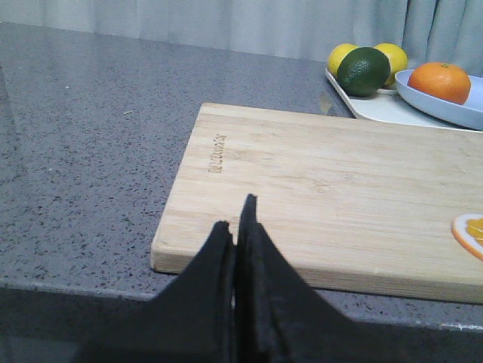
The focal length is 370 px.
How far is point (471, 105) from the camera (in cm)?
56.2
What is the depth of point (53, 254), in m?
0.205
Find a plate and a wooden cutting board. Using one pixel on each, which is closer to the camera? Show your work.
Plate: at (466, 115), depth ≈ 43.5 cm
Wooden cutting board: at (361, 197), depth ≈ 26.4 cm
Compare the depths: 26.4 < 43.5
Answer: wooden cutting board
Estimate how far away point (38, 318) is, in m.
0.191
